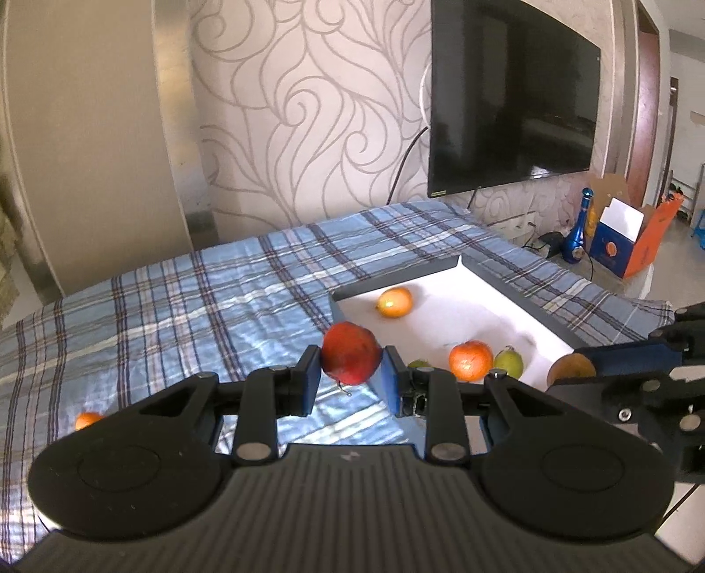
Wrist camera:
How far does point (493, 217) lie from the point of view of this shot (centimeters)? 98.6 centimeters or so.
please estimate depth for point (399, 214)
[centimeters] I'd say 57.5 centimeters.
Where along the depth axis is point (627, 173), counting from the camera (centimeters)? 144.7 centimeters.
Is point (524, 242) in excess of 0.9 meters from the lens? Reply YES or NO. YES.
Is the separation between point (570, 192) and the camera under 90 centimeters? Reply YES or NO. NO.
